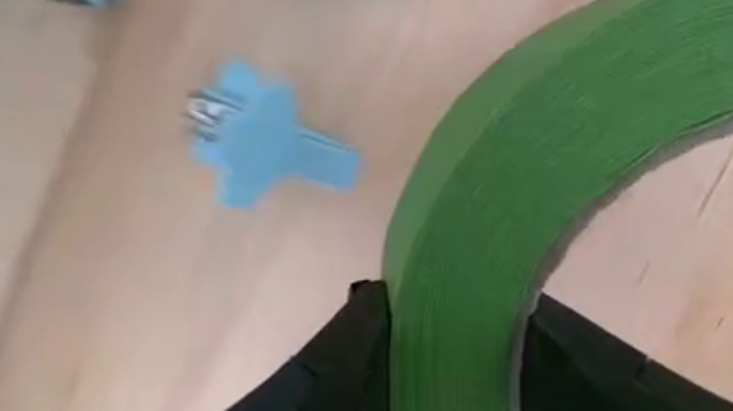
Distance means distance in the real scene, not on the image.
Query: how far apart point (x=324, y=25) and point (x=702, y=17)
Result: Straight line: 5.6 in.
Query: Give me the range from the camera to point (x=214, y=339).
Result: About 8.8 in.
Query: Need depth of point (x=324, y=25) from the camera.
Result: Point (x=324, y=25) sits about 7.9 in away.
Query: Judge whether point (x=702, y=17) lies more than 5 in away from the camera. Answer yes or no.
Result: no
